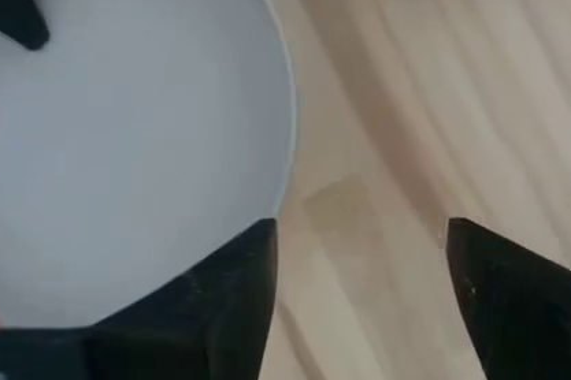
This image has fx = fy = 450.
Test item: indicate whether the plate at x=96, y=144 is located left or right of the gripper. left
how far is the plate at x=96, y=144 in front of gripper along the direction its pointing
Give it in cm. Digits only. 9.9
